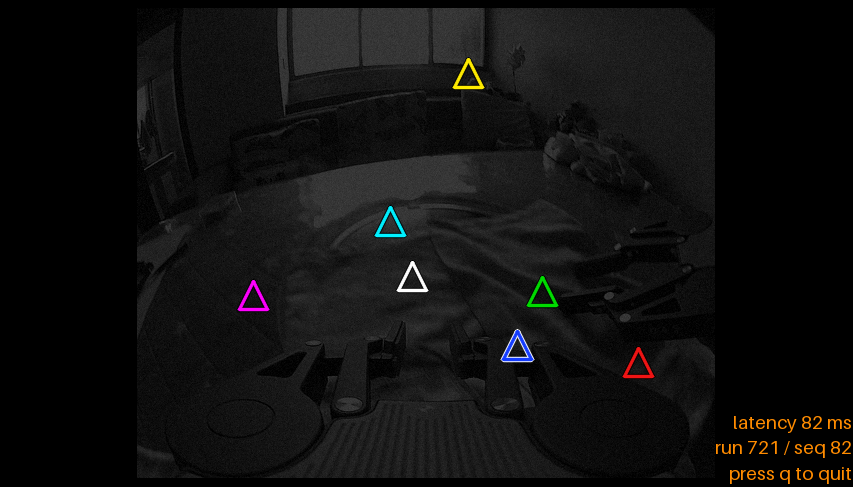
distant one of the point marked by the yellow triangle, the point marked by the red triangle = The point marked by the yellow triangle.
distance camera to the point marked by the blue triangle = 0.175 m.
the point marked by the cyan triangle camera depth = 0.328 m.
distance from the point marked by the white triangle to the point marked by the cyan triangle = 0.109 m.
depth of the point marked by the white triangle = 0.245 m.
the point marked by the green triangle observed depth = 0.214 m.
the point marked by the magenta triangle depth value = 0.221 m.
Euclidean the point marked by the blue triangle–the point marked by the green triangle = 0.061 m.
